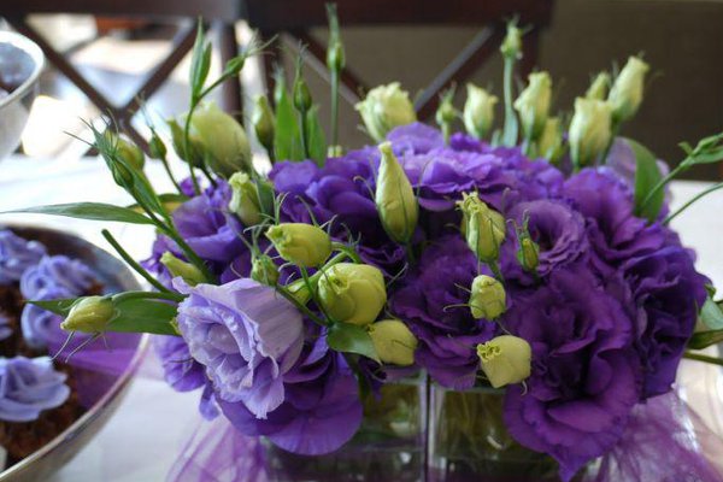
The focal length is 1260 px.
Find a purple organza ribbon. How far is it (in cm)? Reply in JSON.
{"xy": [627, 480], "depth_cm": 62.9}
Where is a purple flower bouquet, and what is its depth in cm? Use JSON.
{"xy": [419, 313], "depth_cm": 54.0}
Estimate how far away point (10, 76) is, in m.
0.676
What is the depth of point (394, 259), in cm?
55.9
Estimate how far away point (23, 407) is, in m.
0.658
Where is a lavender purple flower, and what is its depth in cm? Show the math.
Location: (241, 340)
Endpoints: (205, 284), (281, 403)
Apparent size = sqrt((281 - 205)^2 + (403 - 284)^2) = 141 px
Physical size ≈ 5.7 cm
Distance from the camera = focal length * physical size / apparent size = 1260 * 5.7 / 141 = 50.9 cm
